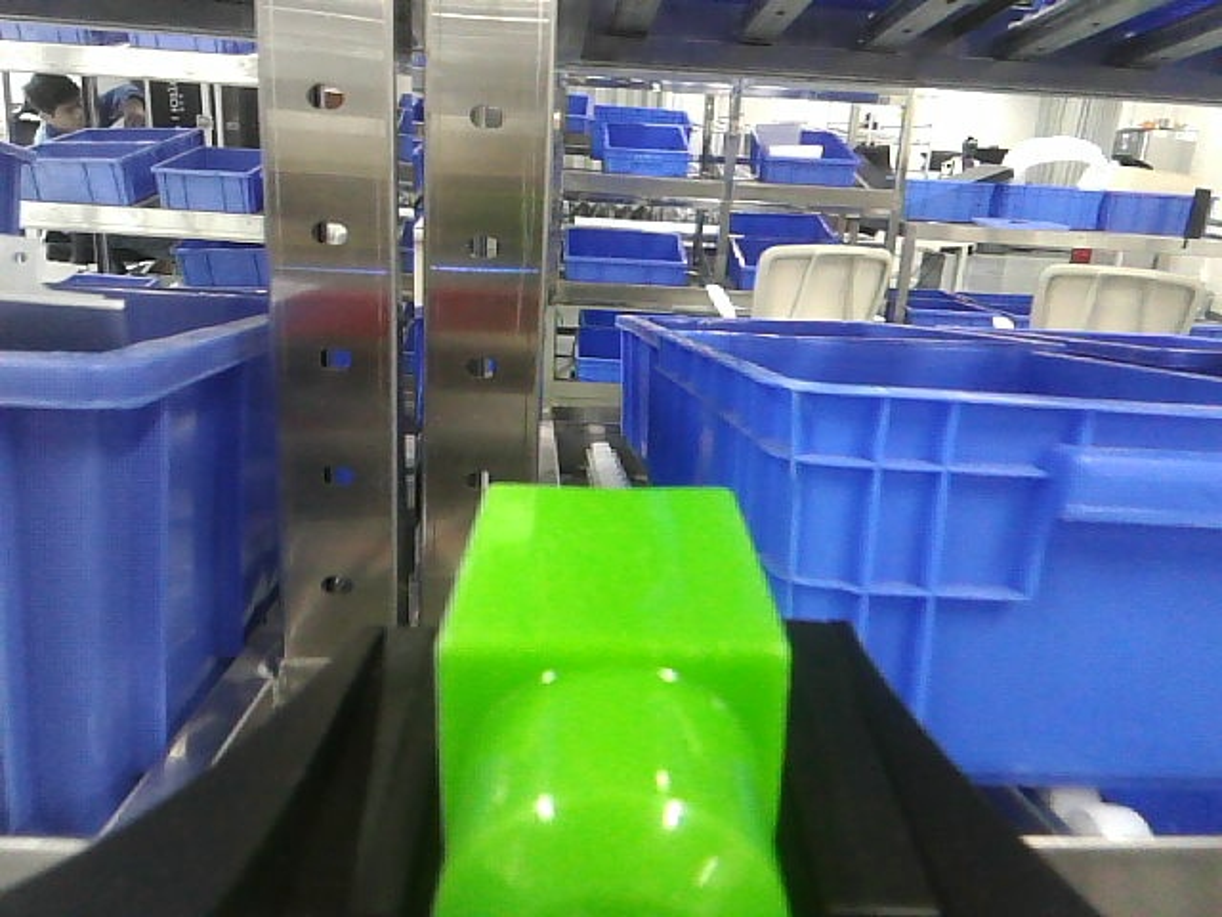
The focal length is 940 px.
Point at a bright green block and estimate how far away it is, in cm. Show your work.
Position in the image: (613, 654)
Edges: (440, 701), (785, 701)
Span in the image = 785 − 440 = 345 px
Real span ≈ 3.2 cm
Depth = focal length × real span / span in the image = 940 × 3.2 / 345 = 8.7 cm
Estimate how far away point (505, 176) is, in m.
0.345
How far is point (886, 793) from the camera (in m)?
0.081
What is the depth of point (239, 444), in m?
0.403
